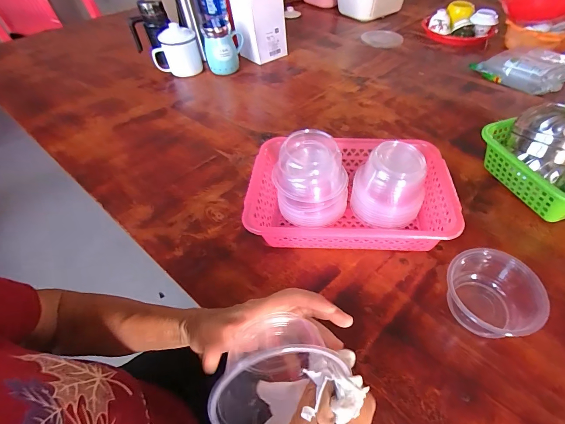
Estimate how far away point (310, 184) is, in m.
0.45
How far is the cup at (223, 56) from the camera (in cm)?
87.9
